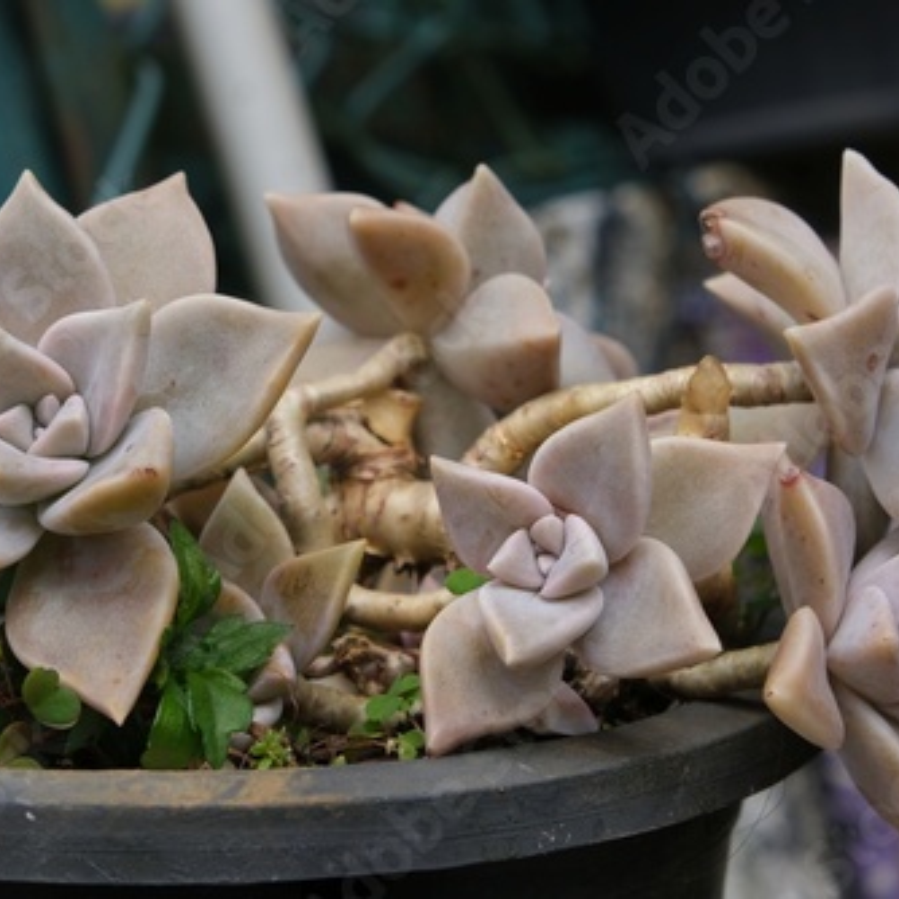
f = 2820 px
**Question:** What's the as-the-crow-flies distance from point column 816, row 714 to the ghost plant rosette @ column 28, row 434, in centimetres? Use a full sentence.
**Answer:** Taking depth into account, point column 816, row 714 and the ghost plant rosette @ column 28, row 434 are 13.5 centimeters apart.

**Question:** What's the as-the-crow-flies distance from point column 327, row 628 to the thick succulent stem @ column 606, row 394, in centimetres? Use a full sentence.
**Answer:** Taking depth into account, point column 327, row 628 and the thick succulent stem @ column 606, row 394 are 6.7 centimeters apart.

**Question:** What's the as-the-crow-flies distance from point column 593, row 604 to point column 448, row 639, in centimetres? Use a full sentence.
**Answer:** Taking depth into account, point column 593, row 604 and point column 448, row 639 are 2.4 centimeters apart.

**Question:** From where this photo was taken, how far away is the thick succulent stem @ column 606, row 394, in centimetres? Use a full sentence.
**Answer:** The thick succulent stem @ column 606, row 394 is at a depth of 50.3 centimeters.

**Question:** Is it more than 100 centimeters from the camera to point column 593, row 604? (yes/no)
**Answer:** no

**Question:** i need the depth for the ghost plant rosette @ column 28, row 434
I need it in centimetres. Use a full sentence.
**Answer:** From the lens, the ghost plant rosette @ column 28, row 434 is about 45.9 centimeters away.

**Question:** distance camera point column 816, row 714
I need it in centimetres. Use a full sentence.
**Answer:** The z-distance from the camera to point column 816, row 714 is 45.4 centimeters.

**Question:** What's the camera depth reading for point column 448, row 639, in centimetres? Use a full sentence.
**Answer:** The image puts point column 448, row 639 at a depth of 45.4 centimeters.

